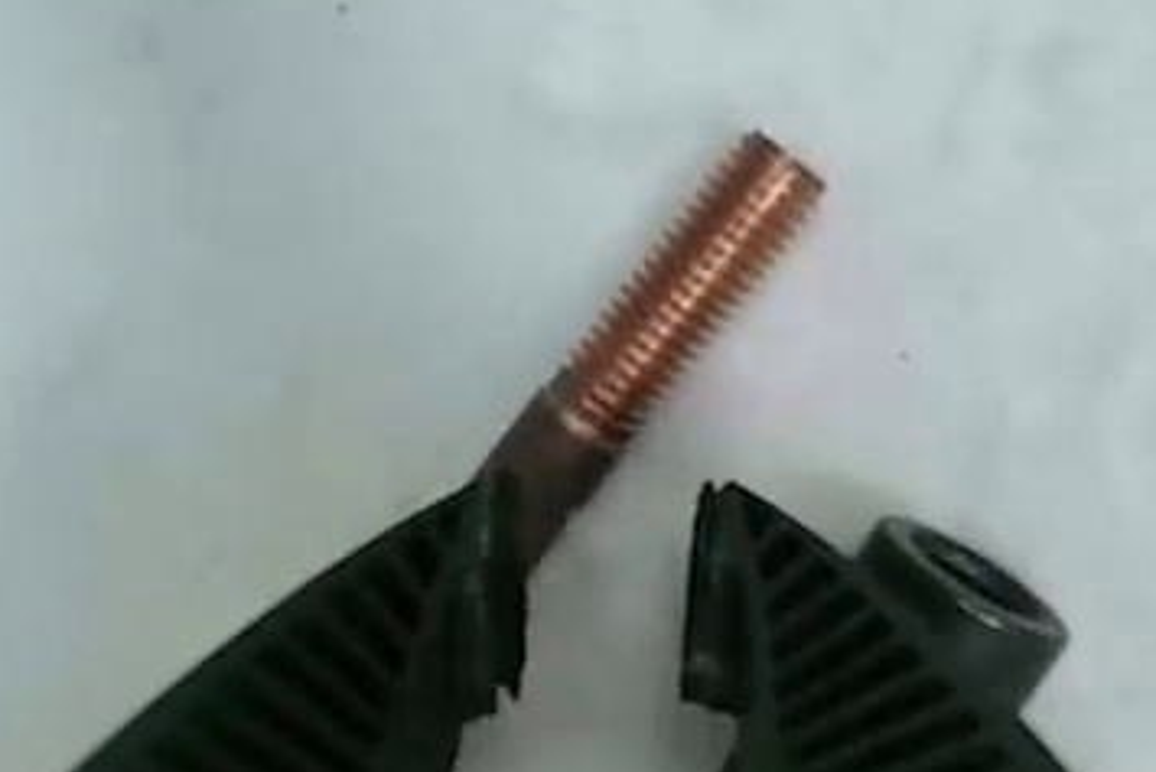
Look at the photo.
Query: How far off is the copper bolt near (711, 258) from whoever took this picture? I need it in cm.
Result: 11.8 centimeters
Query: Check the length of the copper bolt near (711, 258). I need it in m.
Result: 0.037 meters
